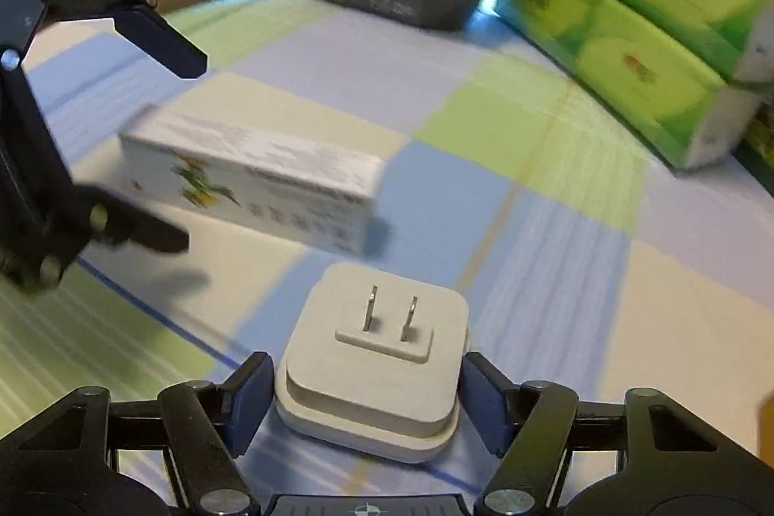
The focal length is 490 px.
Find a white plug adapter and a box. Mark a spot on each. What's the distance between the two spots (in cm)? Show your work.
White plug adapter: pixel (369, 371), depth ≈ 12.9 cm
Box: pixel (290, 187), depth ≈ 19.9 cm
Offset across the image ≈ 6.6 cm
Depth offset = 19.9 - 12.9 = 7.0 cm
Straight-line distance = sqrt(offset across the image^2 + depth offset^2) = sqrt(6.6^2 + 7.0^2) = 9.6 cm
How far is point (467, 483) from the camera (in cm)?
15.6
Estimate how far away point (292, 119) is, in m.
0.28
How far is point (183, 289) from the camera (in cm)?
19.6
